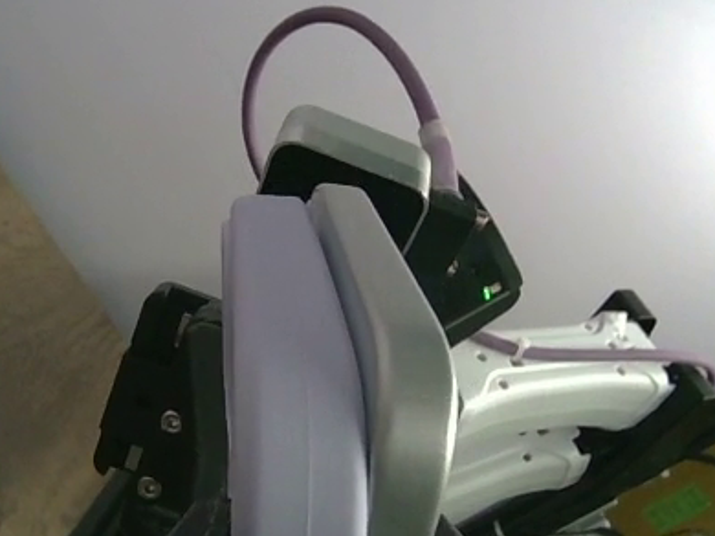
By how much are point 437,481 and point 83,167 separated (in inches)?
29.65

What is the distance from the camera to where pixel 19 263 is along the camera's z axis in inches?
24.65

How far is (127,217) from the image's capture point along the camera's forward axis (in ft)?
2.50

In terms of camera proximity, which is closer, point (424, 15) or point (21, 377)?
point (21, 377)

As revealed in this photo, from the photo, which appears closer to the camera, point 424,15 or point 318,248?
point 318,248

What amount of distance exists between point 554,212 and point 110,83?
1.584 feet

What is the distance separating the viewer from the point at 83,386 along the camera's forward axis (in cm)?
60.8

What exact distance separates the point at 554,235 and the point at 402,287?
0.71m

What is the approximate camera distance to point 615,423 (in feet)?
1.51

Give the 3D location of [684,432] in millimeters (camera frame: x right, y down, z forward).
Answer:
(211, 106, 476)

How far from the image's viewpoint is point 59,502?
19.56 inches

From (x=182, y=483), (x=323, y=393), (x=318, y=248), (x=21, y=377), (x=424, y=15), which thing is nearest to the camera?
(x=323, y=393)

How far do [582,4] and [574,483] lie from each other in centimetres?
46.6

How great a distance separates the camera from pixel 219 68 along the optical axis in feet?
2.42

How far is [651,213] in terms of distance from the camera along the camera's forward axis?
76.3 cm

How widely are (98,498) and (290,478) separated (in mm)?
530

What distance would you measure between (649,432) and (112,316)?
55.3 centimetres

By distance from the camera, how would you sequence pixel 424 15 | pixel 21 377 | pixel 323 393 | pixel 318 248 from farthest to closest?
1. pixel 424 15
2. pixel 21 377
3. pixel 318 248
4. pixel 323 393

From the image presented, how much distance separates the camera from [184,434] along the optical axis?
0.20 metres

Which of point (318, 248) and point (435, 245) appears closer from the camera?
point (318, 248)

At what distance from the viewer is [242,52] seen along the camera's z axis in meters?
0.73

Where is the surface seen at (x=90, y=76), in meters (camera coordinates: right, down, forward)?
(-0.280, -0.201, 0.737)

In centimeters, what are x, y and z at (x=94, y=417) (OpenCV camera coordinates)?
(-22.5, 12.8, 59.8)
